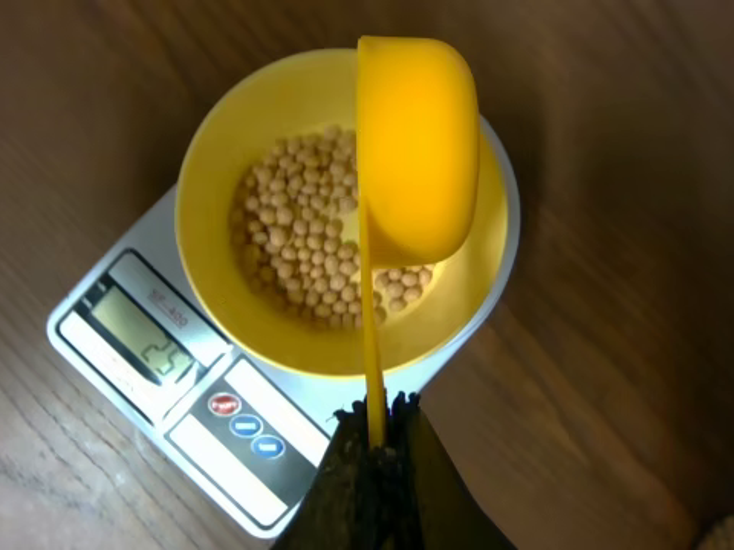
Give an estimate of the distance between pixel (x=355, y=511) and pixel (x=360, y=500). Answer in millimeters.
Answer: About 2 millimeters apart.
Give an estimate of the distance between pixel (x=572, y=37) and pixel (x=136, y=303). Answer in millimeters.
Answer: About 270 millimeters apart.
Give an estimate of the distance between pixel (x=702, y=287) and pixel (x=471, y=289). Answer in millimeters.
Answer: About 171 millimeters apart.
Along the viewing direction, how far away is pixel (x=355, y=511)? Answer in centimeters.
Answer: About 6.5 centimeters.
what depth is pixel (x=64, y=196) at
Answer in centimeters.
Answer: Approximately 25.1 centimeters.
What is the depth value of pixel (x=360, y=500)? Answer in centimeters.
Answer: It's 6.7 centimeters away.
